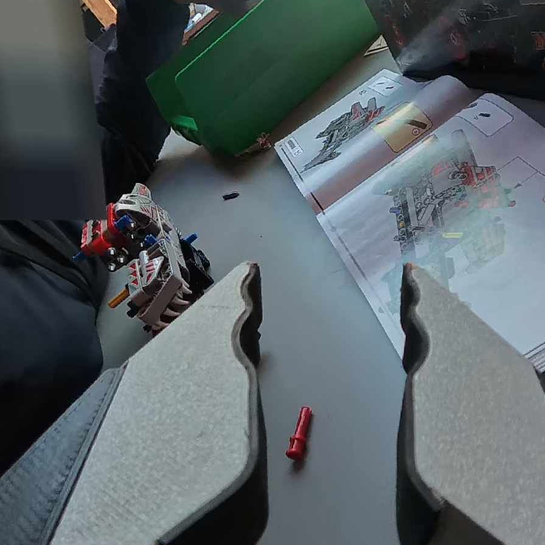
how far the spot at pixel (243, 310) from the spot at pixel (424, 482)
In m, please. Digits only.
0.057
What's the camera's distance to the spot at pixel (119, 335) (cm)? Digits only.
42.6
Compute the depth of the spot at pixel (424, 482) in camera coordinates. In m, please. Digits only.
0.067
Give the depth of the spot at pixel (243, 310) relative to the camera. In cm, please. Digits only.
11.2
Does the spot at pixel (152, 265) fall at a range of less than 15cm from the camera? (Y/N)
N
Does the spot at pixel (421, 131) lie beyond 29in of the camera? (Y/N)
N
